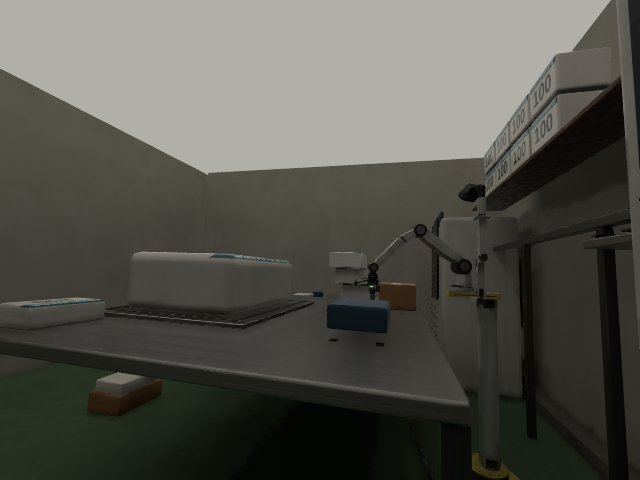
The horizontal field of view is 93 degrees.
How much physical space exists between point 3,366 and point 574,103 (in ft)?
16.040

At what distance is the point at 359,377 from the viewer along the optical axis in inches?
29.12

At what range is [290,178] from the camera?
204.80 inches

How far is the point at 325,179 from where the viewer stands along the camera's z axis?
16.520 feet

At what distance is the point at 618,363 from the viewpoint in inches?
50.85

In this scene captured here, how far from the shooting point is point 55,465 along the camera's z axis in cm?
163.8

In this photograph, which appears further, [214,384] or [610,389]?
[610,389]

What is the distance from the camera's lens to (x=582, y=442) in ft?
6.240

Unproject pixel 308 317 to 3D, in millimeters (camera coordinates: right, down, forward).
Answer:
(-63, 423, 1645)

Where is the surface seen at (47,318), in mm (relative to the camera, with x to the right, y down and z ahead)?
(-1035, 298, 1144)

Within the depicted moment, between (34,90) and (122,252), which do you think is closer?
(34,90)

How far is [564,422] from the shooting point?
7.084 feet

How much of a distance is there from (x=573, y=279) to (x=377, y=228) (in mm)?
2708

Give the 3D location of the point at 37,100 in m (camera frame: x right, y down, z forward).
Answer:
(-2.872, -1.418, 3.064)

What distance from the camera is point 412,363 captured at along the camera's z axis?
872mm

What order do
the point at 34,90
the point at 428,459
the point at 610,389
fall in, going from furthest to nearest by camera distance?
the point at 34,90
the point at 428,459
the point at 610,389

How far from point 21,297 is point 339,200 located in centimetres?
398.8

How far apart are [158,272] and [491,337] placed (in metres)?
1.783

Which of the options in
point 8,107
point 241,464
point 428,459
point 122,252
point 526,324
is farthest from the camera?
point 122,252

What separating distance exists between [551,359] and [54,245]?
16.250 ft

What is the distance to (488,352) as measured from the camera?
1622mm

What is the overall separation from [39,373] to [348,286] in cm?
314.6

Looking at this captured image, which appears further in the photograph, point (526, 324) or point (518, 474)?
point (526, 324)
